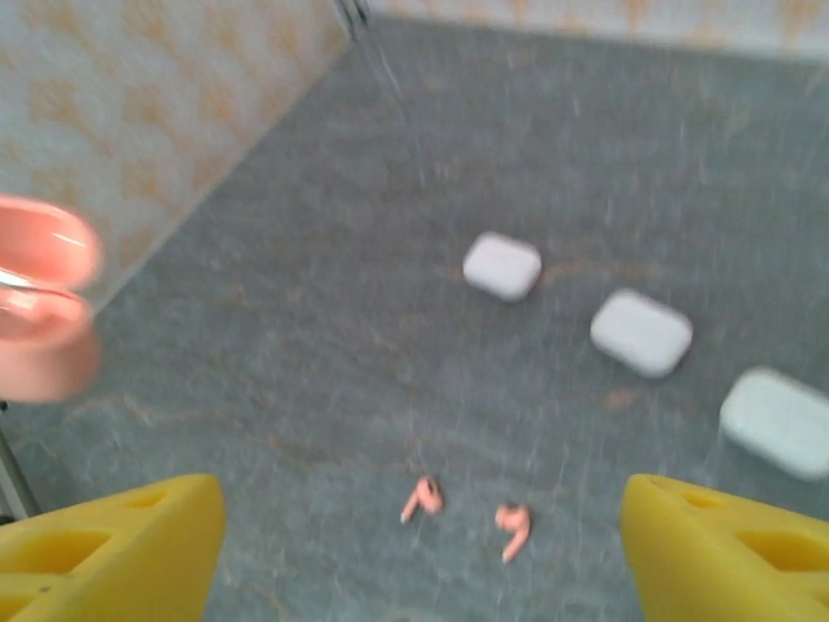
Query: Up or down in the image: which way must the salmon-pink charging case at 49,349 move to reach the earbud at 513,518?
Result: down
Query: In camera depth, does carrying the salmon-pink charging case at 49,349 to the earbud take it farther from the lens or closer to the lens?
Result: farther
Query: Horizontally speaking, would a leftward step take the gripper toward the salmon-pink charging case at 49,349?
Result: Yep
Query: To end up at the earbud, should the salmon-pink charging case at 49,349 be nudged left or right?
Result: right
